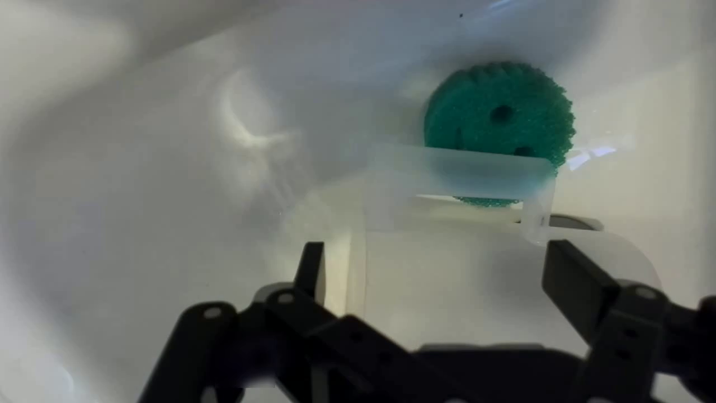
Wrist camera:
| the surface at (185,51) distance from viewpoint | 293 millimeters |
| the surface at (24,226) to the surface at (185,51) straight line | 235 millimeters |
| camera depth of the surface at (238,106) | 308 millimeters |
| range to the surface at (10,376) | 427 millimeters |
